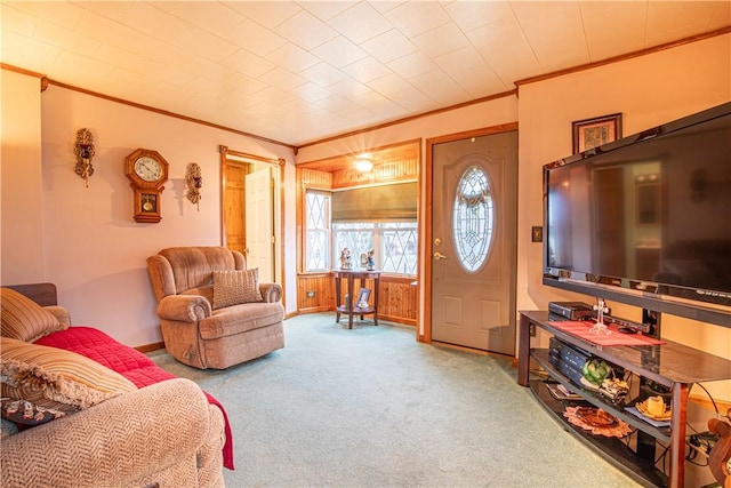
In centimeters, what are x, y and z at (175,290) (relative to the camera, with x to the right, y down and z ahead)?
(-179, 44, 309)

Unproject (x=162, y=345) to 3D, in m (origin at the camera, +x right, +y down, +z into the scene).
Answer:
(-2.10, 1.05, 3.38)

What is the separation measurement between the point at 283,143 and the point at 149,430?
425cm

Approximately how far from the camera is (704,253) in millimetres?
1405

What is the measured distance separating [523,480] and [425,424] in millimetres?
589

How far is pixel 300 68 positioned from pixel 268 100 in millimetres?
747

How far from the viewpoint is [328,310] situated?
16.8 ft

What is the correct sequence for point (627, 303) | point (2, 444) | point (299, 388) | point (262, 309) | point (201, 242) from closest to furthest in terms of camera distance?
1. point (2, 444)
2. point (627, 303)
3. point (299, 388)
4. point (262, 309)
5. point (201, 242)

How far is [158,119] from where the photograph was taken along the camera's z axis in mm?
3367

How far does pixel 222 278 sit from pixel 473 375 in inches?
96.4

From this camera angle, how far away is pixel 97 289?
3012 mm

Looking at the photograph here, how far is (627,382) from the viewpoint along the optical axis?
1792 mm

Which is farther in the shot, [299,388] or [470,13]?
[299,388]

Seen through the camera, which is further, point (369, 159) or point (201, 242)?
point (369, 159)

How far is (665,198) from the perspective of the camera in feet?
5.18

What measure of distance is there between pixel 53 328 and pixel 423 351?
290cm

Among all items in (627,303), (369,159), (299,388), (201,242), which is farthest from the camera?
(369,159)

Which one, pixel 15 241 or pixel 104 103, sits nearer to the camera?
pixel 15 241

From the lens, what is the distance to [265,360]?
3033mm

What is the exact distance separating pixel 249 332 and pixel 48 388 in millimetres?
2188

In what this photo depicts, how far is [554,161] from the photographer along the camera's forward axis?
248 centimetres

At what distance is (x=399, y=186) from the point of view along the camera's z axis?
14.7 feet

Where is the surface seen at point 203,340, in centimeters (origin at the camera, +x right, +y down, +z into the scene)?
(-135, 80, 273)
